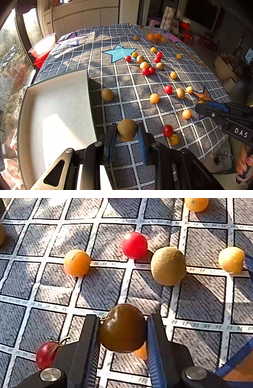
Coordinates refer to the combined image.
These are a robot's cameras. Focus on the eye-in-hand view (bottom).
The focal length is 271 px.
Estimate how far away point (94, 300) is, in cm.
20.4
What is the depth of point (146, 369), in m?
0.167
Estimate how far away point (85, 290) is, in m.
0.212
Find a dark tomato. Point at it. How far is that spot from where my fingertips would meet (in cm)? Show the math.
Where the fingertips would meet: pixel (123, 329), depth ≈ 12.9 cm
Dark tomato: pixel (123, 327), depth ≈ 10.8 cm
Forward = object depth - fingertip depth = 10.8 - 12.9 = -2.1 cm
Right of the fingertips ≈ 0.0 cm
Down from the fingertips ≈ -0.7 cm
Distance = √(forward² + right² + down²) = √((-2.1)² + 0.0² + (-0.7)²) = 2.2 cm
